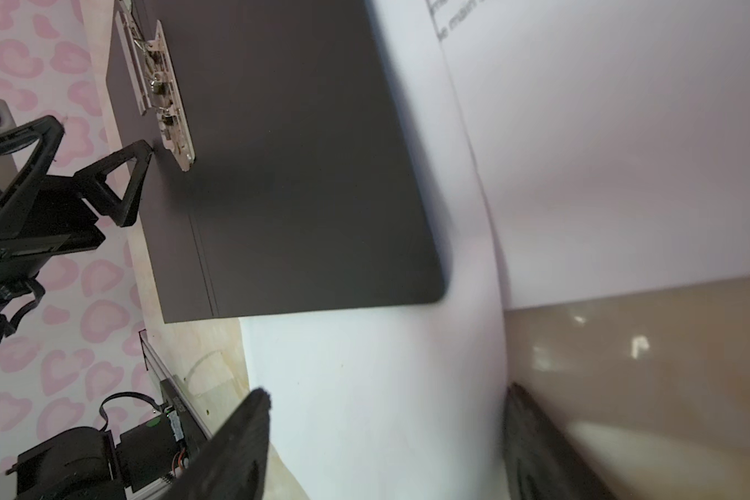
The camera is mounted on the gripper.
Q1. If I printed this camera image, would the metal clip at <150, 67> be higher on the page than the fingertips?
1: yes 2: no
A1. 1: yes

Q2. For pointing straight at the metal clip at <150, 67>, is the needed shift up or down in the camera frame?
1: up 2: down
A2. 1: up

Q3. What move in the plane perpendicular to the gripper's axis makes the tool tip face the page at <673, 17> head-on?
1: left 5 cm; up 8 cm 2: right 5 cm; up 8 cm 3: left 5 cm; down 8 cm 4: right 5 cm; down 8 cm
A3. 2: right 5 cm; up 8 cm

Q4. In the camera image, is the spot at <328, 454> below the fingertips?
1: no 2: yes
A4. 2: yes

